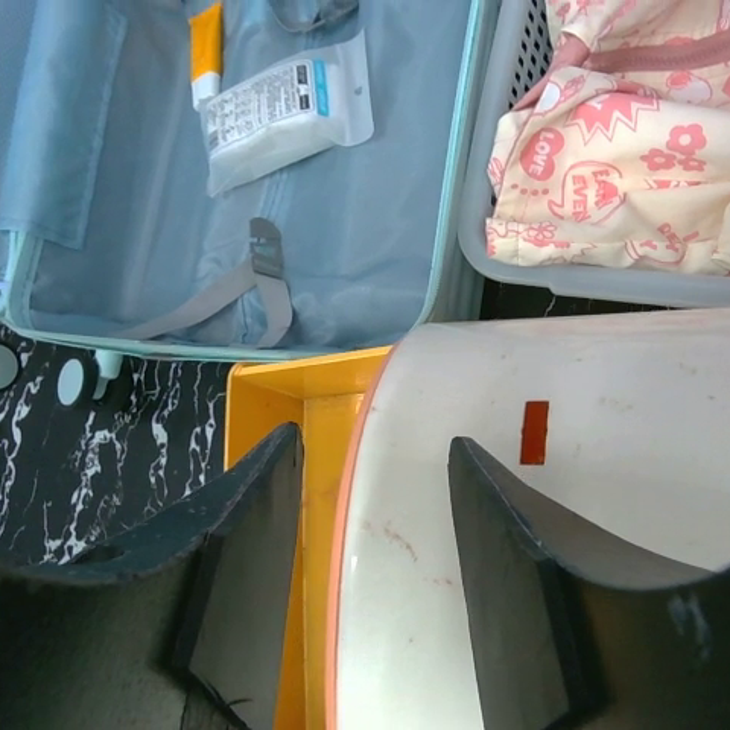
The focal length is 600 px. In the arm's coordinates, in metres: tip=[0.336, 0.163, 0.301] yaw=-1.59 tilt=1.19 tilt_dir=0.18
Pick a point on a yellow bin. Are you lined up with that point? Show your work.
Yellow bin: pixel (317, 391)
Spot straight below the gripper: (426, 465)
Error right in the image ≈ -0.115 m
Error up in the image ≈ 0.063 m
Image right, in the arm's axes = (cos(yaw), sin(yaw)) = (cos(-1.59), sin(-1.59)) = (-0.019, -1.000)
Image up, in the arm's axes = (-sin(yaw), cos(yaw)) = (1.000, -0.019)
Move = error right × image right + error up × image up = -0.115 × (-0.019, -1.000) + 0.063 × (1.000, -0.019) = (0.065, 0.114) m
Target = tip + move = (0.336, 0.163) + (0.065, 0.114) = (0.401, 0.277) m
Distance to move = √(0.065² + 0.114²) = 0.131 m
Lined up (within 0.02 m)? 0.131 ≥ 0.02, so no
